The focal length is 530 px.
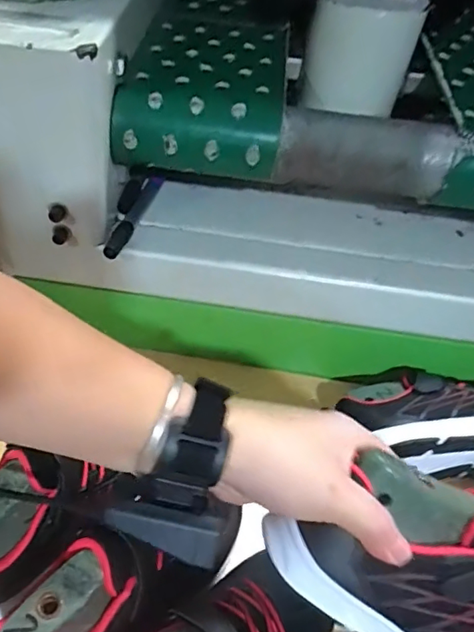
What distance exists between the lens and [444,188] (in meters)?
0.497

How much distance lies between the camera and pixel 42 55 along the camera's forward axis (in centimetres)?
39.2

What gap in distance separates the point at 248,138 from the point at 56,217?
178 millimetres

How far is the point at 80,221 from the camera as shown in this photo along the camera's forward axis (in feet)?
1.554

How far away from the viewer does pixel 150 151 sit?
48.4 centimetres

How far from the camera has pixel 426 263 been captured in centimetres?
55.1

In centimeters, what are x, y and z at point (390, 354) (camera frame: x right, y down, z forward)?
(14.7, 4.6, 56.7)

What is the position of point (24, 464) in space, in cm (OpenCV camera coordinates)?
(-15.3, 10.7, 34.8)

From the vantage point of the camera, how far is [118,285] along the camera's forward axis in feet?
1.718

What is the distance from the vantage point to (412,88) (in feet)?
1.961

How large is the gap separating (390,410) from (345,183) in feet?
0.664

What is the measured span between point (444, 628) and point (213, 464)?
0.572 feet

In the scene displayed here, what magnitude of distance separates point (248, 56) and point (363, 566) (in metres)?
0.465

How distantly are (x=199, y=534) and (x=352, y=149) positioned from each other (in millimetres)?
329

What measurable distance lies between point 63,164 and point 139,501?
32.0 cm

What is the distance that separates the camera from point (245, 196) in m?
0.596

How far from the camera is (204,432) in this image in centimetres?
27.9

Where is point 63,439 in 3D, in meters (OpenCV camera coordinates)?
(-0.099, 0.071, 0.279)
